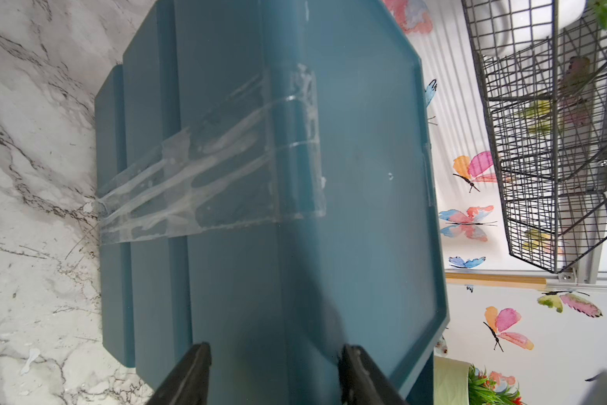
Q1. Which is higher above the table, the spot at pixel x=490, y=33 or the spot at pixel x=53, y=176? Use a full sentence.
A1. Of the spot at pixel x=490, y=33 and the spot at pixel x=53, y=176, the spot at pixel x=490, y=33 is higher.

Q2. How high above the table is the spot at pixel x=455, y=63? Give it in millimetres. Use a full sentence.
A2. Relative to the table, the height of the spot at pixel x=455, y=63 is 225 mm.

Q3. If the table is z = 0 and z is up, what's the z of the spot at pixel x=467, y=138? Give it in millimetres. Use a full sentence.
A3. The spot at pixel x=467, y=138 is 215 mm above the table.

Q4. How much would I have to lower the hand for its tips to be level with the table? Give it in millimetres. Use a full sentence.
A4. To bring its tips level with the table, the hand must descend 202 mm.

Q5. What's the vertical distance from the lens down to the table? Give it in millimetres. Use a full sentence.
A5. The camera is 273 mm above the table.

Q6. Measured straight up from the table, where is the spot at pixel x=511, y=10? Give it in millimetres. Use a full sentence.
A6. Relative to the table, the height of the spot at pixel x=511, y=10 is 285 mm.

